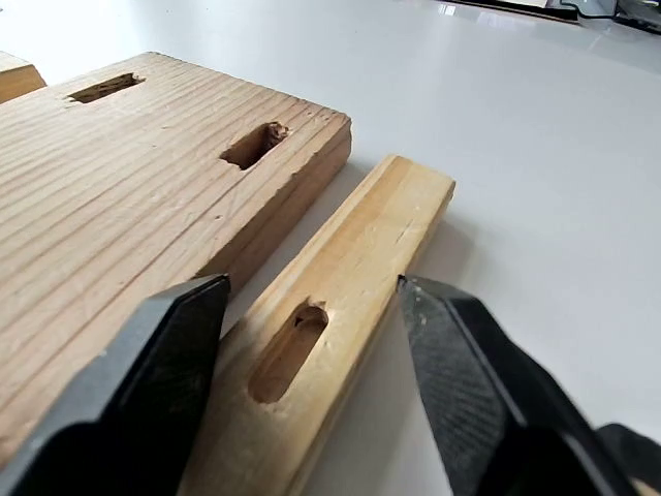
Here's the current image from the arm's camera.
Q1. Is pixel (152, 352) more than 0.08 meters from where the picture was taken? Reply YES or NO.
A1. NO

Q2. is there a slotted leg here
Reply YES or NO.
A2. YES

